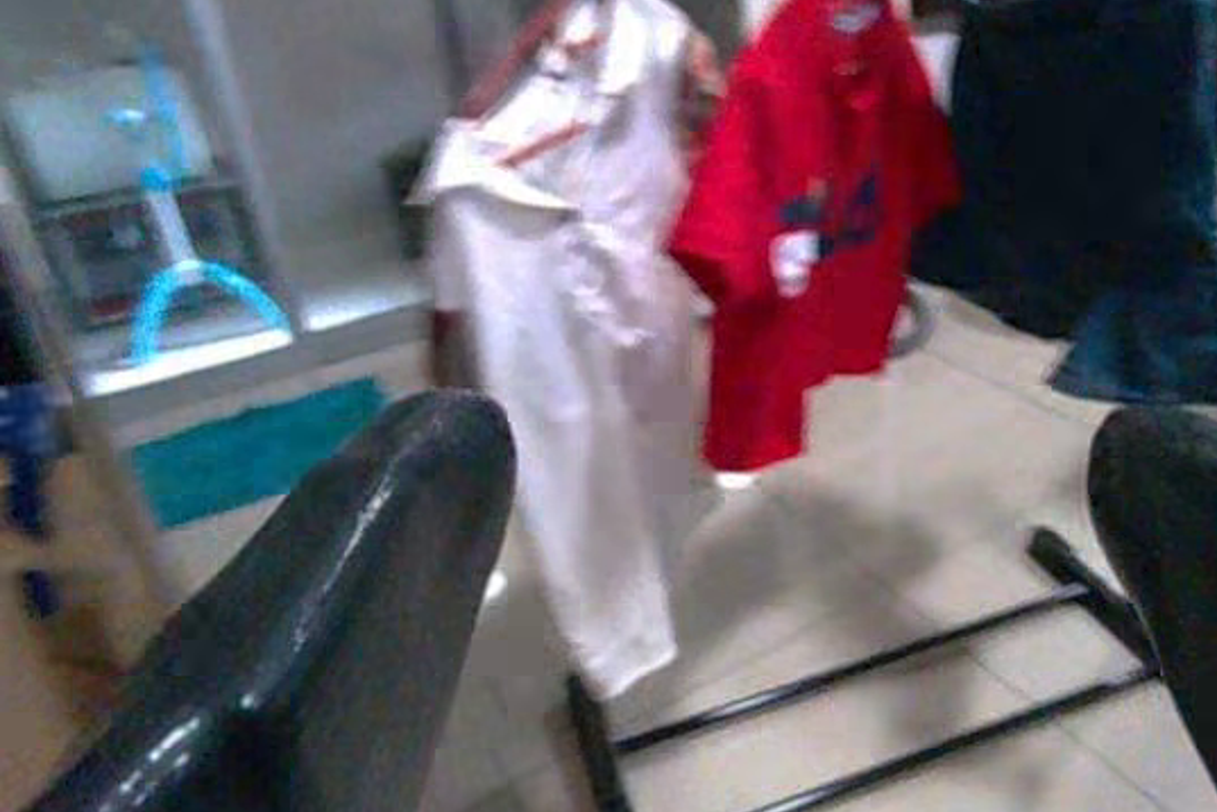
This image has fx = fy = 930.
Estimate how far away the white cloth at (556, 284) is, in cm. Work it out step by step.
Physical span ~ 46.2 cm
Opposite edges: (549, 46), (567, 640)
Span in pixels = sqrt((567 - 549)**2 + (640 - 46)**2) = 594 px
Distance from the camera = focal length * physical span / span in pixels = 930 * 46.2 / 594 = 72.3 cm
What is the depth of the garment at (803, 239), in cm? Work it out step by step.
Physical span ~ 42.5 cm
Opposite edges: (716, 465), (892, 10)
Span in pixels = sqrt((892 - 716)**2 + (465 - 10)**2) = 488 px
Distance from the camera = focal length * physical span / span in pixels = 930 * 42.5 / 488 = 81.0 cm
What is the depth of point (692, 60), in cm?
77.8
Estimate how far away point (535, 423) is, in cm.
67.5
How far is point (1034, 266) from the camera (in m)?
0.87
